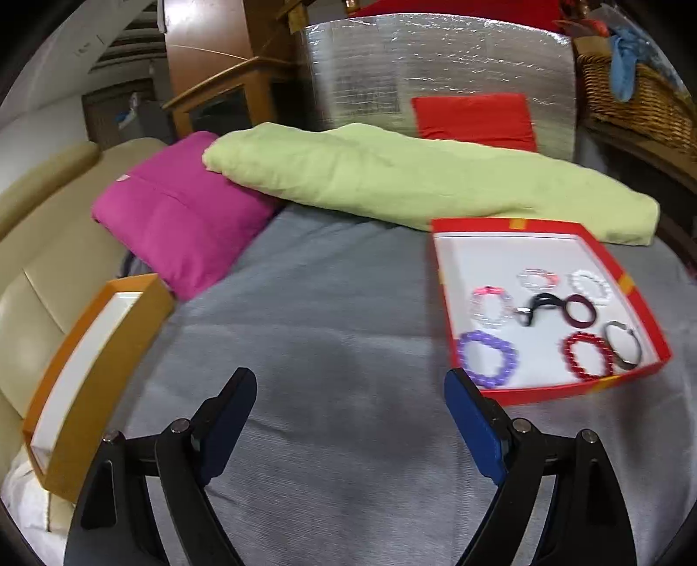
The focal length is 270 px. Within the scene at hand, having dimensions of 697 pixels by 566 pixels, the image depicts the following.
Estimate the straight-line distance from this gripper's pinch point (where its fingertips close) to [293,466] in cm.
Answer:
10.2

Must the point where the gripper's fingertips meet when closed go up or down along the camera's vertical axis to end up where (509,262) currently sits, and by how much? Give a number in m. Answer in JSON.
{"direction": "up", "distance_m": 0.080}

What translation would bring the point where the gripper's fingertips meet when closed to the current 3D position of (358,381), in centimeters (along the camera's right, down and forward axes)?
(0.9, 3.4, 8.4)

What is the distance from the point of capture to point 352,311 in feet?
0.917

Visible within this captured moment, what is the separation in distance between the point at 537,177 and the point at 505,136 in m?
0.426

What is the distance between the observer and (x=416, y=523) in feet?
0.398

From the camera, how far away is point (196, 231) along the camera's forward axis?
0.362m

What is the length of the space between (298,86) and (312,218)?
0.711 meters

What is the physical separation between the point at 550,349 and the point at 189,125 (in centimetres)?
115.6

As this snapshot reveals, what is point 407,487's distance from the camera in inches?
5.59

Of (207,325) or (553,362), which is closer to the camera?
(553,362)

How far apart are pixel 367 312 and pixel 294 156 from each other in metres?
0.265

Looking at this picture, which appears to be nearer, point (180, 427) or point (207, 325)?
point (180, 427)

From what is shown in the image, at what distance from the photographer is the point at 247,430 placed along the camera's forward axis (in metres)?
0.190

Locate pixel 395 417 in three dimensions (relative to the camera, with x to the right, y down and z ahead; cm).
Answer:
(3.5, 9.0, 18.5)

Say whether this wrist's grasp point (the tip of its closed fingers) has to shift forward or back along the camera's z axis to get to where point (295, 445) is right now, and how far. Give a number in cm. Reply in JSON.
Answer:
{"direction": "forward", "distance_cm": 4.7}

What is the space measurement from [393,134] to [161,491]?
763 mm

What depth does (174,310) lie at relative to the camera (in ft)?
1.120

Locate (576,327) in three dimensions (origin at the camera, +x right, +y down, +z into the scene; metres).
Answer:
(0.231, 0.029, 0.196)

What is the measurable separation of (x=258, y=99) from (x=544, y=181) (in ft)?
2.630

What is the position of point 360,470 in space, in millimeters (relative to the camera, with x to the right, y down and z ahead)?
(8, 119, 157)

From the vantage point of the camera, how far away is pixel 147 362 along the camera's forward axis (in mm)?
271

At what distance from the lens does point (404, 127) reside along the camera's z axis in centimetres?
79.0

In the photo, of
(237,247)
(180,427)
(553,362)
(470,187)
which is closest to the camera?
(180,427)

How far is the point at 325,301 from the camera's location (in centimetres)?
29.7

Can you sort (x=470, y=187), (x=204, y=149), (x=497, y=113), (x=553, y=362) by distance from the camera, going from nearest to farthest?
(x=553, y=362) < (x=470, y=187) < (x=204, y=149) < (x=497, y=113)

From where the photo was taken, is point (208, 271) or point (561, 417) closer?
point (561, 417)
